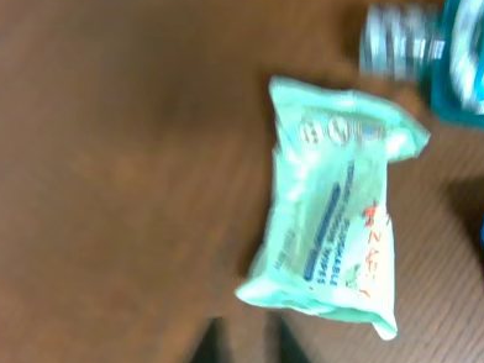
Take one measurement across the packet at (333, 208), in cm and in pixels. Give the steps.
Physical span ≈ 12.9 cm
Opposite edges: (316, 315), (352, 92)
Span in the image = √((352 − 316)² + (315 − 92)²) = 226 px
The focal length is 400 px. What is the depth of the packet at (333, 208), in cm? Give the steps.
Depth = focal length × physical span ÷ span in the image = 400 × 12.9 ÷ 226 = 22.8 cm
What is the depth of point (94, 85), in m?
0.278
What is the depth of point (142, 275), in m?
0.264
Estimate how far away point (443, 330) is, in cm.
22.6
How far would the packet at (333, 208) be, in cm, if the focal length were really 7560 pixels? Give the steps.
Depth = focal length × physical span ÷ span in the image = 7560 × 12.9 ÷ 226 = 431.5 cm
